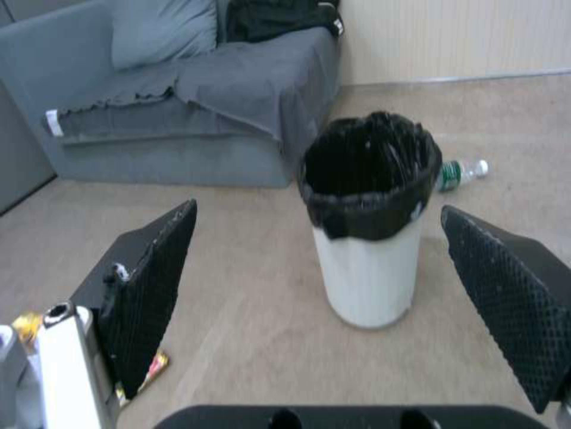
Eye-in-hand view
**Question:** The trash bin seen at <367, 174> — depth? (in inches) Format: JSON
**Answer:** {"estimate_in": 25.9}

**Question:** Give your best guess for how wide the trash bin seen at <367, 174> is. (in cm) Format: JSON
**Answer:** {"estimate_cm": 19.7}

